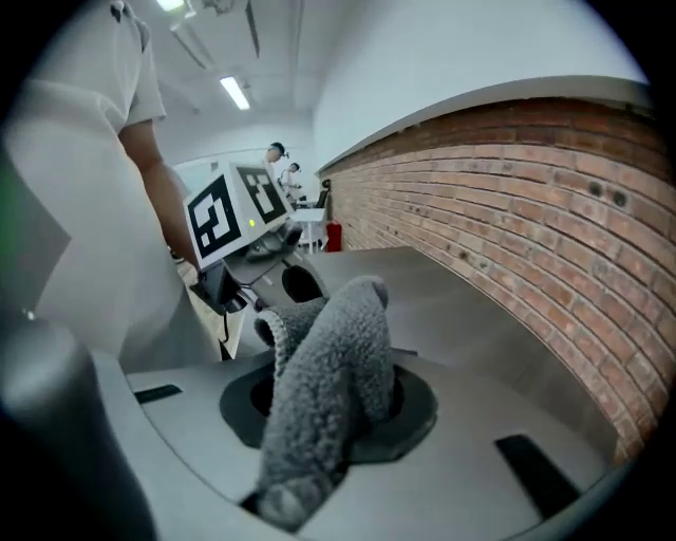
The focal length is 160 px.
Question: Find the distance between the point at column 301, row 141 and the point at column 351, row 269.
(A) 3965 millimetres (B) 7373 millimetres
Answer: A

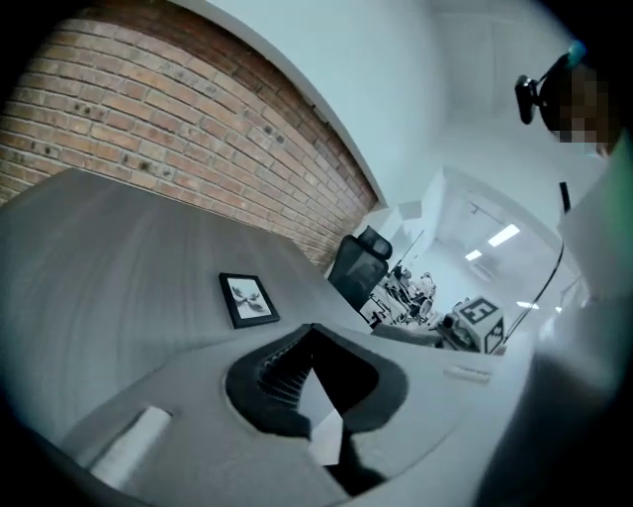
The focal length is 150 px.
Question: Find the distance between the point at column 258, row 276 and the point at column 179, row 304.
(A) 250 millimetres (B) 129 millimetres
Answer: A

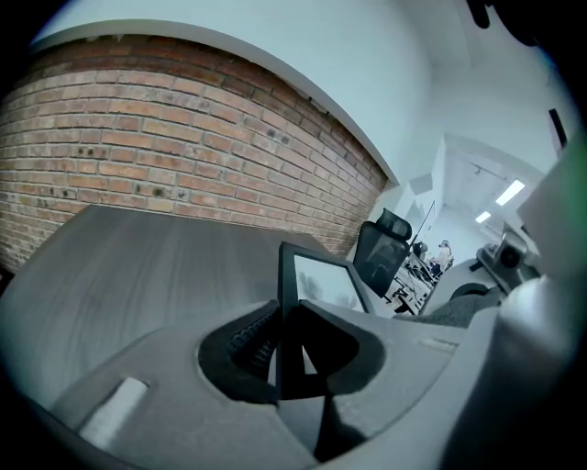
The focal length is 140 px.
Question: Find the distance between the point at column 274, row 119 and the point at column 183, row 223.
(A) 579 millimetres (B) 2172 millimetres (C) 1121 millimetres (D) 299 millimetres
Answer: A

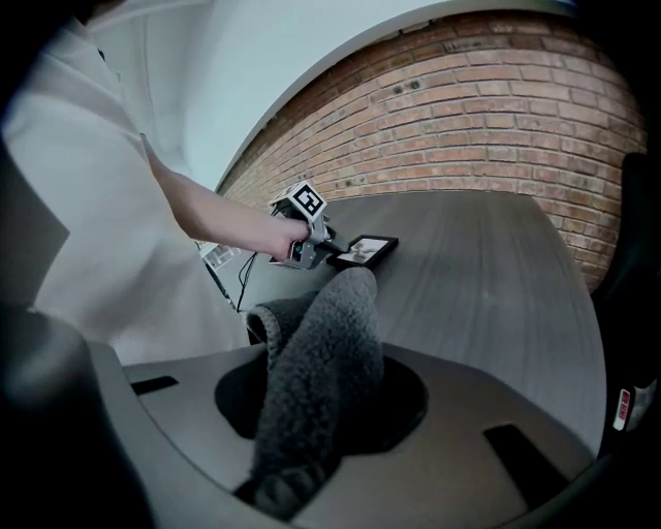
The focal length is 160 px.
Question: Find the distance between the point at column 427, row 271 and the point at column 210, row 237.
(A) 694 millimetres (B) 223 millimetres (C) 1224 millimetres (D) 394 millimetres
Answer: D

